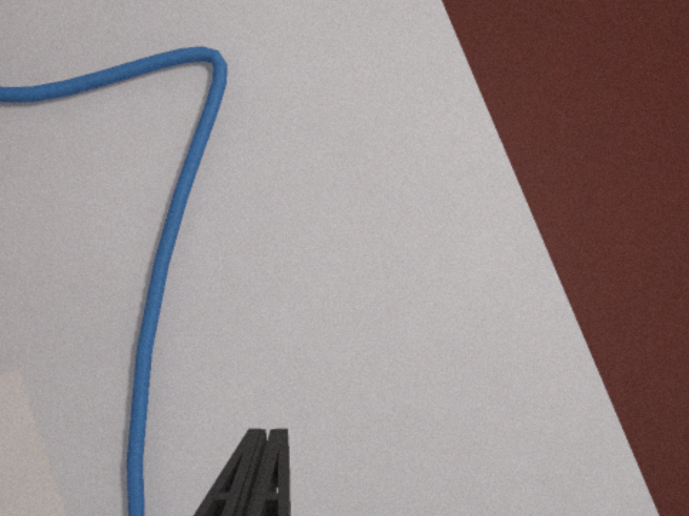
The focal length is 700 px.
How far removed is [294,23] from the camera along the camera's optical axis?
27.8 centimetres

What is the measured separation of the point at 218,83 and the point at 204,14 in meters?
0.030

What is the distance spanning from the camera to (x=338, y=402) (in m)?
0.256

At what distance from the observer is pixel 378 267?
10.49 inches

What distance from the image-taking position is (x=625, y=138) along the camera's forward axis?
1174 mm

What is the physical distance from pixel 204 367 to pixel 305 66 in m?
0.121

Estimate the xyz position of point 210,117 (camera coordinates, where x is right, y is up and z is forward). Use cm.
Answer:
(-4.8, 5.1, 26.2)

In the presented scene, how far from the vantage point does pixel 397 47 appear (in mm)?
282

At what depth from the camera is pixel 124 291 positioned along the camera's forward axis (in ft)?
0.831

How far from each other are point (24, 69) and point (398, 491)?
0.203 metres

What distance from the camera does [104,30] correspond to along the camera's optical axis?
26.7 cm

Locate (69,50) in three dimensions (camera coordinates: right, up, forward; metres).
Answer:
(-0.099, 0.075, 0.265)

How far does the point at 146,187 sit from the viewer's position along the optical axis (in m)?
0.260

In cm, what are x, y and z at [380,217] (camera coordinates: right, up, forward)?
(1.4, 1.6, 27.0)

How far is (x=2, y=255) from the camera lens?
9.85 inches
